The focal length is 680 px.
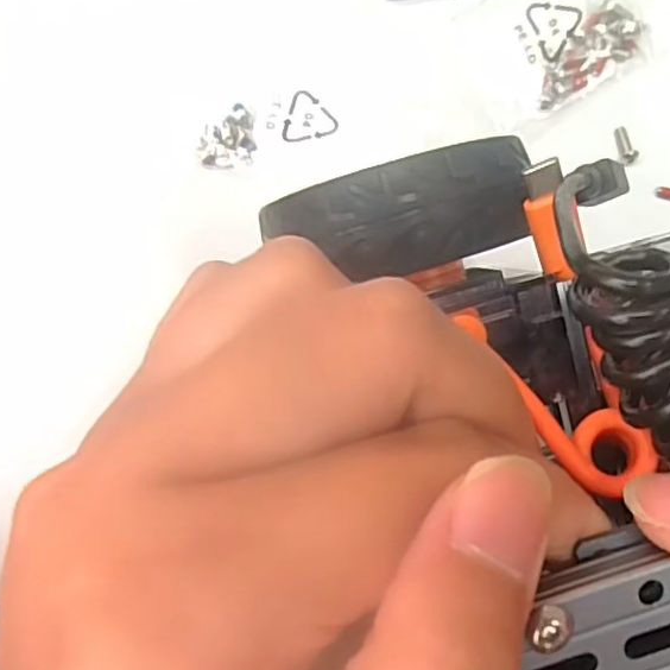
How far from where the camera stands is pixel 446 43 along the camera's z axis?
24.8cm

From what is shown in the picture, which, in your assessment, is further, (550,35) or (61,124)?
(61,124)

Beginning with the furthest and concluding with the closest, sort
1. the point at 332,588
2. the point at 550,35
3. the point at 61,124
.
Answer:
the point at 61,124 → the point at 550,35 → the point at 332,588

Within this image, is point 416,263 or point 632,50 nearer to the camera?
point 416,263

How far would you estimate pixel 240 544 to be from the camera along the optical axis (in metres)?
0.076

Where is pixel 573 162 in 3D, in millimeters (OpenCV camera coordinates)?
(89, -62, 247)

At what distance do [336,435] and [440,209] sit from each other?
0.070 m

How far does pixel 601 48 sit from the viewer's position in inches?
9.89

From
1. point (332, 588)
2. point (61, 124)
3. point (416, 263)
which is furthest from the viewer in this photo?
point (61, 124)

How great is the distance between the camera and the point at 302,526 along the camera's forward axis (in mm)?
77

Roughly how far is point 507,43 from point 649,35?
57mm

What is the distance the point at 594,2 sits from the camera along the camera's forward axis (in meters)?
0.256

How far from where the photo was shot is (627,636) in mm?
89

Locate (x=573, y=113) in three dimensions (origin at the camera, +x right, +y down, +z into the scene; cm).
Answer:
(8.9, -7.9, 24.9)

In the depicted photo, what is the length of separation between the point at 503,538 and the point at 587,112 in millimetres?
215

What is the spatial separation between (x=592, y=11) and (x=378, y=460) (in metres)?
0.237

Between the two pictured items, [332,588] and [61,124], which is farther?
[61,124]

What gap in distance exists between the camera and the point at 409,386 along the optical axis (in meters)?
0.088

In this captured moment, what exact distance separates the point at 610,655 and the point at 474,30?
217 millimetres

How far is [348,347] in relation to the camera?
8.5 cm

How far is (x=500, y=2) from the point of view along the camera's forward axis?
0.245m

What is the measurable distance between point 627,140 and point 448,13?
7.7cm

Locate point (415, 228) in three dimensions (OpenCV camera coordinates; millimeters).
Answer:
(18, -21, 141)
